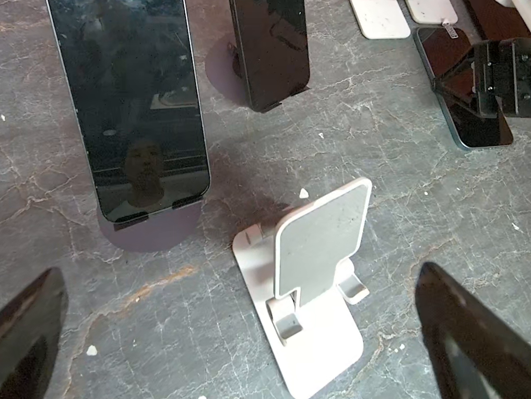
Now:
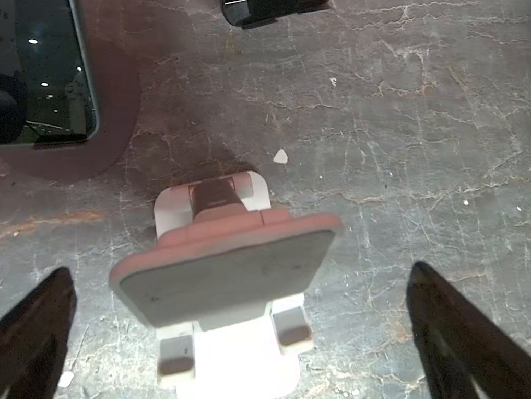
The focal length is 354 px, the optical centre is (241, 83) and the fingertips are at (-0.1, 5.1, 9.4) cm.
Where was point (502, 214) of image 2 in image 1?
[449, 195]
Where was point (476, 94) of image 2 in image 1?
[408, 122]
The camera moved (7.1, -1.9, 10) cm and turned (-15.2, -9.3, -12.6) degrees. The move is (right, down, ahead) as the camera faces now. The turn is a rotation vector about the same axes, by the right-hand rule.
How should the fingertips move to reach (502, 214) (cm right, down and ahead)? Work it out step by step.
Same point in image 1: (449, 195)
Lens distortion: small
Without the rotation = (449, 195) rotated by (15.2, 9.3, 12.6) degrees = (495, 155)
Disparity in y = 155 - 214 = -59 px
Pixels from centre = 155 - 83 = 72 px
Depth = (focal length × move down - pixels from centre × move ahead) / disparity = (354 × (-1.9) - 72 × 10) / (-59) = (-672.6 - 720) / (-59) = -1392.6 / (-59) = 23.6 cm
Right of the camera ≈ 17.5 cm
Down from the camera ≈ 8.2 cm
Offset = (right, down, depth) - fingertips = (17.5, 8.2, 23.6) - (-0.1, 5.1, 9.4) = (17.6, 3.1, 14.2) cm
If I closed now, would that point be between the fingertips? no
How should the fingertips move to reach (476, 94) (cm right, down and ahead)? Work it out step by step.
Same point in image 1: (408, 122)
Lens distortion: small, but non-square pixels can throw off triangulation
Depth ≈ 24.8 cm
Right of the camera = (x - centre x) × depth / focal length = (476 - 241) × 24.8 / 354 = 16.5 cm
Down from the camera = (y - centre y) × depth / focal length = (94 - 83) × 24.8 / 354 = 0.8 cm
Offset = (right, down, depth) - fingertips = (16.5, 0.8, 24.8) - (-0.1, 5.1, 9.4) = (16.6, -4.3, 15.4) cm
If I closed now, would that point be between the fingertips? no
